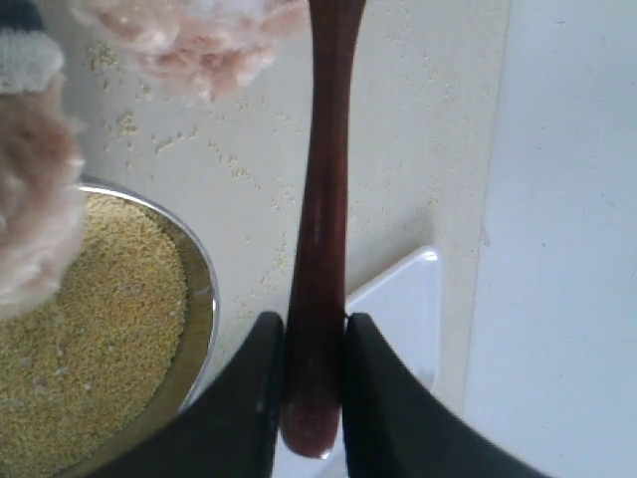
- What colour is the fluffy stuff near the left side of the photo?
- It is a pale pinkish tan.
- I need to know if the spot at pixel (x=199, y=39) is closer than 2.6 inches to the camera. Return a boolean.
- False
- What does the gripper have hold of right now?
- A dark wooden utensil handle
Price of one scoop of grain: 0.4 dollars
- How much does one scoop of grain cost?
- One scoop of grain costs 0.4 dollars.
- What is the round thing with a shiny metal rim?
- A metal bowl or pan of grains
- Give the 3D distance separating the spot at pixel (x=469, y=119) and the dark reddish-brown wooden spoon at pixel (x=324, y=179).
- Around 15.0 inches, point to point.
